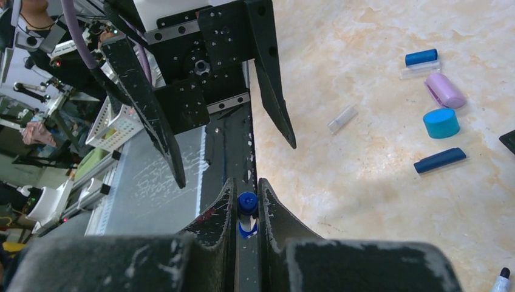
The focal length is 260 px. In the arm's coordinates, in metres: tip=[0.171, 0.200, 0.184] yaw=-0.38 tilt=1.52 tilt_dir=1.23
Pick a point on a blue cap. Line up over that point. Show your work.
Blue cap: pixel (440, 121)
Going straight down, the gripper lands at: (358, 251)
Gap right in the image ≈ 0.111 m
Gap up in the image ≈ 0.092 m
Image right, in the arm's axes = (cos(yaw), sin(yaw)) = (cos(-0.38), sin(-0.38)) = (0.929, -0.371)
Image up, in the arm's axes = (-sin(yaw), cos(yaw)) = (0.371, 0.929)
Move = gap right × image right + gap up × image up = 0.111 × (0.929, -0.371) + 0.092 × (0.371, 0.929) = (0.137, 0.044) m
New position = tip + move = (0.171, 0.200) + (0.137, 0.044) = (0.308, 0.244) m
Distance to move = √(0.137² + 0.044²) = 0.144 m
Lined up before moving (within 0.02 m)? 0.144 ≥ 0.02, so no
